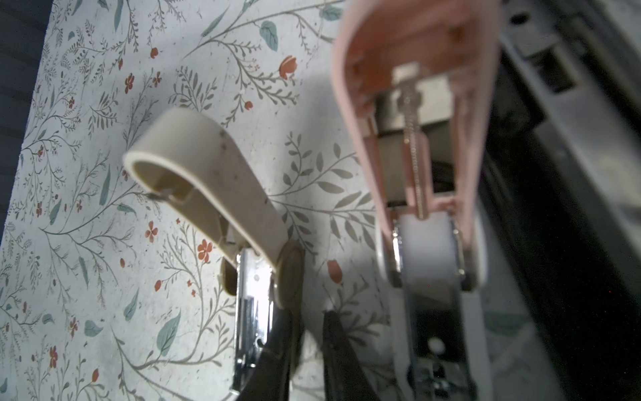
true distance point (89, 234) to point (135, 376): 12.7 cm.
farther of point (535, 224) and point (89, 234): Point (89, 234).
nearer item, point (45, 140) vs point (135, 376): Point (135, 376).
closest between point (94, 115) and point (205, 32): Point (205, 32).
